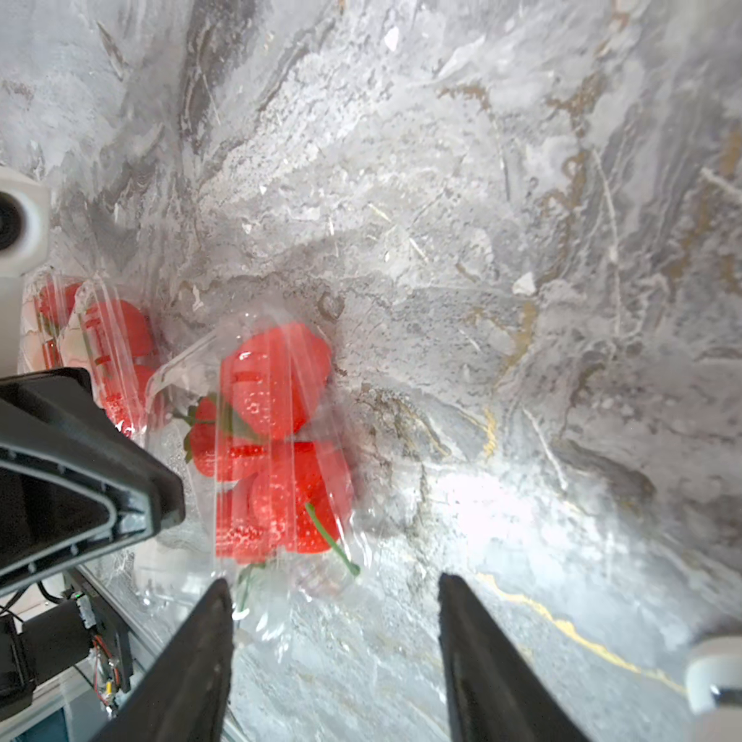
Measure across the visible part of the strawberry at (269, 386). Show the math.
True size ~ 4.2 cm
Edges: (239, 413), (323, 340)
Size in the image = sqrt((323 - 239)**2 + (413 - 340)**2) = 111 px
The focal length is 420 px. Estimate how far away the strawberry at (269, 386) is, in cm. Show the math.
Distance = focal length * true size / size in the image = 420 * 4.2 / 111 = 15.9 cm
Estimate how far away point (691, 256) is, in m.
0.09
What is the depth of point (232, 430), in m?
0.16
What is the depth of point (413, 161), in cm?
13.7
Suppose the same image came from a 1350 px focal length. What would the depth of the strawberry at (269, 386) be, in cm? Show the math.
Distance = focal length * true size / size in the image = 1350 * 4.2 / 111 = 51.1 cm
